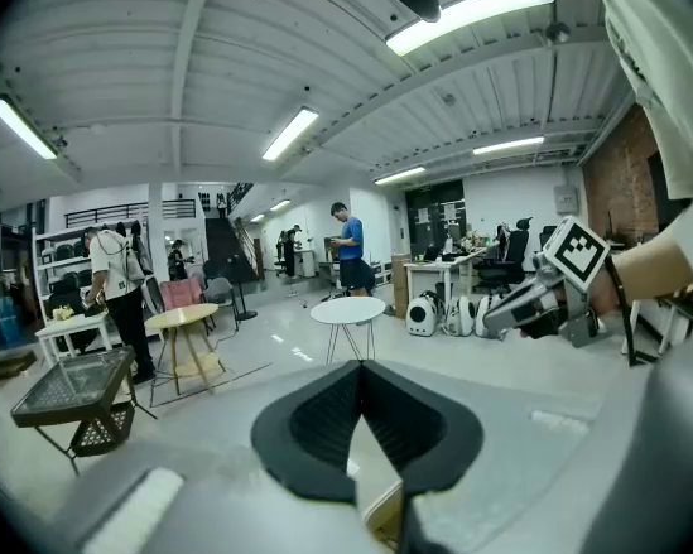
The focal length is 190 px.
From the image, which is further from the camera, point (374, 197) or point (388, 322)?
point (374, 197)

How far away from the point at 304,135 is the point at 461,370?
3.515 meters

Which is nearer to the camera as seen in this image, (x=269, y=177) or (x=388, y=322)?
(x=388, y=322)

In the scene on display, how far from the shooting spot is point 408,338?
200.0 cm

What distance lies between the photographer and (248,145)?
247.4 centimetres

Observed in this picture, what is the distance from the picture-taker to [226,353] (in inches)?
77.23

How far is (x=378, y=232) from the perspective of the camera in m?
4.412

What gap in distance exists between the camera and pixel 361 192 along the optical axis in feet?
13.341

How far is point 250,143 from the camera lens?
2.415 meters

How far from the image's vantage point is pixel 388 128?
2.378 meters

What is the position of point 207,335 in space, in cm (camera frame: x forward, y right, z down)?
(246.7, -206.0, 88.7)

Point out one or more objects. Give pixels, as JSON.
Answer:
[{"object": "bin", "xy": [383, 510]}]

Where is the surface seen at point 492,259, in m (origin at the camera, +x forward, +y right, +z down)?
(2.322, 2.103, -0.228)

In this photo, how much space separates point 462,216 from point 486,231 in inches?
27.48

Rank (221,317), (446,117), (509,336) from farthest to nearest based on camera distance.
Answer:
(221,317) → (446,117) → (509,336)

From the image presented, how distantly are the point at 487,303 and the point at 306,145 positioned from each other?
333.1 centimetres

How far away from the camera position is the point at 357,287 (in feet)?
7.978

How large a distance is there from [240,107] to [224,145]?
96.2 centimetres
